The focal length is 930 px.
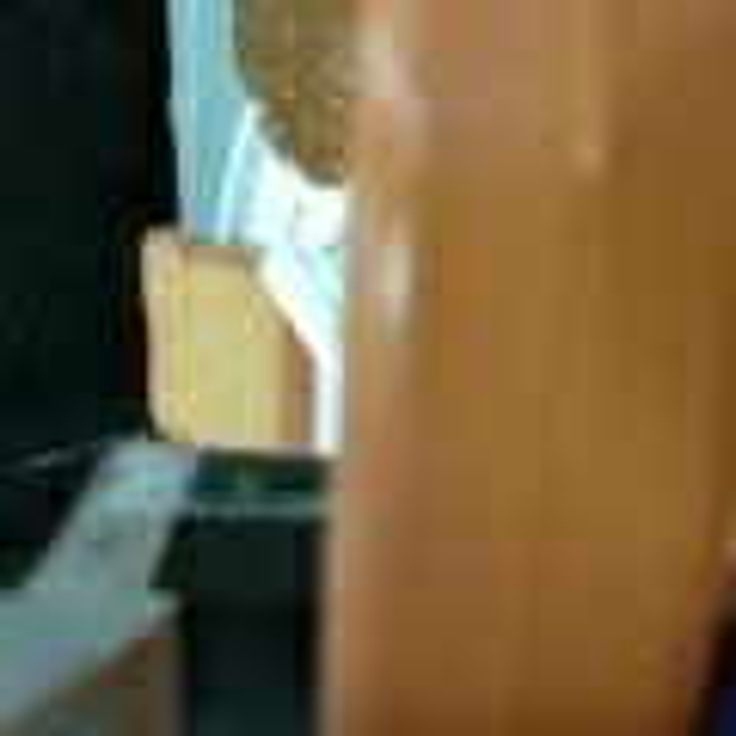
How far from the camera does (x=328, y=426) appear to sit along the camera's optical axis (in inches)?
12.16

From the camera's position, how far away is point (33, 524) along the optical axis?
2.255 ft

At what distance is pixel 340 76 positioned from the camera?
0.255 m

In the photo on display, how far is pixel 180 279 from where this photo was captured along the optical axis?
0.327 metres

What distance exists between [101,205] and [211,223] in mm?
210

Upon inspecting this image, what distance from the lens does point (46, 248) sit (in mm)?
601

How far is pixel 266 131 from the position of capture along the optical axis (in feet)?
0.924

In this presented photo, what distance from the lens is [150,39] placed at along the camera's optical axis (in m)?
0.547

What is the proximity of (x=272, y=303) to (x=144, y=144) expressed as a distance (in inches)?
13.03

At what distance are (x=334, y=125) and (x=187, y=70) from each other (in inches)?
10.25

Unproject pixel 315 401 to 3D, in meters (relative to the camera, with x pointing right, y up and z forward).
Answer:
(-0.028, -0.002, 0.309)

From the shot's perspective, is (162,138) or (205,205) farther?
(162,138)

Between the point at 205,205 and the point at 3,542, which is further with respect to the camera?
the point at 3,542

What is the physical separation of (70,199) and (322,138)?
1.220ft

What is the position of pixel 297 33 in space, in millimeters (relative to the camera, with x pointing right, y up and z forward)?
(-28, 101, 260)

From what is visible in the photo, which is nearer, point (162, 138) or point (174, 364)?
point (174, 364)

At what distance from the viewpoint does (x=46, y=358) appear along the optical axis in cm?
64.8
